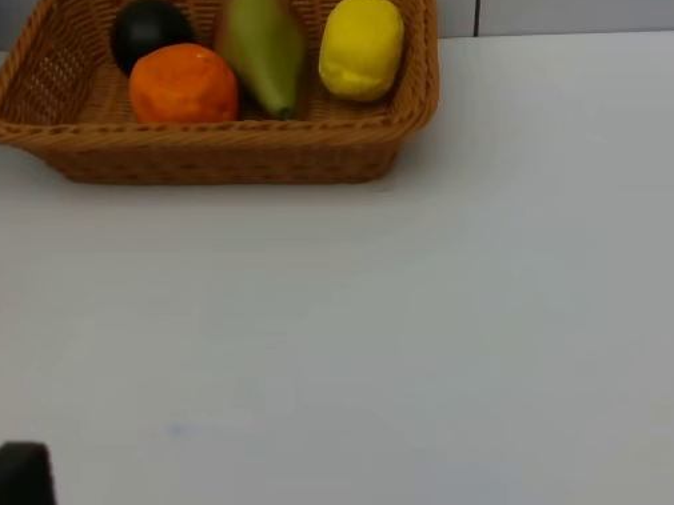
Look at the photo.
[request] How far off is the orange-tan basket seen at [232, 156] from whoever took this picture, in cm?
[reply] The depth at the orange-tan basket seen at [232, 156] is 52.2cm.
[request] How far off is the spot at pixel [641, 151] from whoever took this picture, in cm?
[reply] The depth at the spot at pixel [641, 151] is 56.0cm.
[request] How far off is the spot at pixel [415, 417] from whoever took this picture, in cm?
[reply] The depth at the spot at pixel [415, 417] is 42.6cm.
